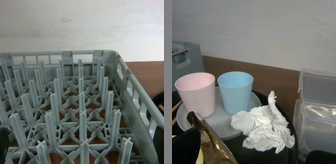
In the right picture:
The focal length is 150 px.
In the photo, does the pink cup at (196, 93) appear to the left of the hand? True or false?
true
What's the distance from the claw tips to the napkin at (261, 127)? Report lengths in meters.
0.203
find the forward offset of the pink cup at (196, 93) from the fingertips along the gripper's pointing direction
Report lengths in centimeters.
18.1
